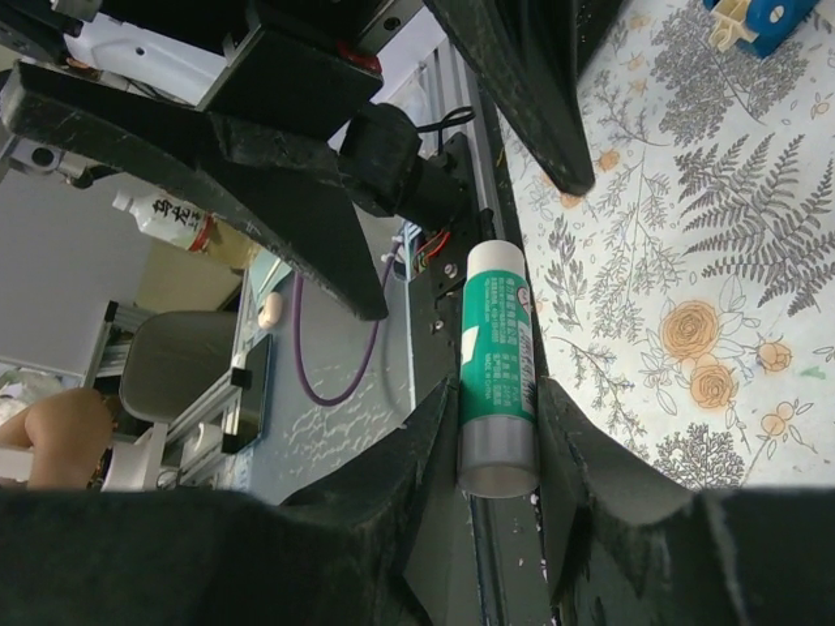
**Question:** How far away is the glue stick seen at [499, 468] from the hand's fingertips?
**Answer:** 2.9 cm.

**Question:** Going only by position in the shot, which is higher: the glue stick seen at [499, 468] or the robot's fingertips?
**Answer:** The robot's fingertips.

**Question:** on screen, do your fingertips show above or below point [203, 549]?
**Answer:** Above.

